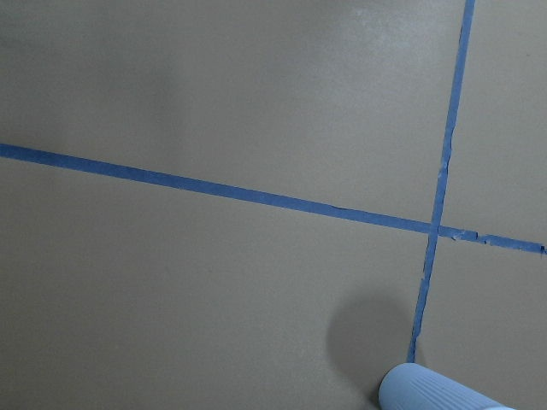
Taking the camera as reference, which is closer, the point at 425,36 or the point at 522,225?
the point at 425,36

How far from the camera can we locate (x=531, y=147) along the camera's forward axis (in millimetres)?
396

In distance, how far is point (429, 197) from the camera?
0.371 m

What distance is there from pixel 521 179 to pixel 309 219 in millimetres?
224

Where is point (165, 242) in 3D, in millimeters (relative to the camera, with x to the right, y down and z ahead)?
(-87, 28, 319)

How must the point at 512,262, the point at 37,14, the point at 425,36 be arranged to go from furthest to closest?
the point at 512,262 > the point at 425,36 > the point at 37,14

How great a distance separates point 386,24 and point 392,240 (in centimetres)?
19.5

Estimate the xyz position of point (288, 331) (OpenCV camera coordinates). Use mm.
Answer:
(13, 108, 344)

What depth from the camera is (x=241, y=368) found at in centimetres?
33.6

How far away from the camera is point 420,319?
373mm

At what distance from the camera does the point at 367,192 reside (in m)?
0.357

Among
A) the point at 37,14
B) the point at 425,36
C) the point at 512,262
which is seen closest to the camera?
the point at 37,14

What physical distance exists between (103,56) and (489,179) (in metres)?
0.360

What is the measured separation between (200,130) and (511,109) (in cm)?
30.2

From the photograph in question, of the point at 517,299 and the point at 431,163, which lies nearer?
the point at 431,163

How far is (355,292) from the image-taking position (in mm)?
357

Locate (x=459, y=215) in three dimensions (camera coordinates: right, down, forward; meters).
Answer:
(0.177, 0.008, 0.379)

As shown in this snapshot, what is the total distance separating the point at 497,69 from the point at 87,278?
415mm

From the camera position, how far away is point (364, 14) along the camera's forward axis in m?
0.352

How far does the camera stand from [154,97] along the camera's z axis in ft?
1.032

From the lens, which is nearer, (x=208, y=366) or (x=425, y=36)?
(x=208, y=366)

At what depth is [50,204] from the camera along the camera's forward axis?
30.0 cm

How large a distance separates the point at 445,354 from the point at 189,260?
0.259 meters
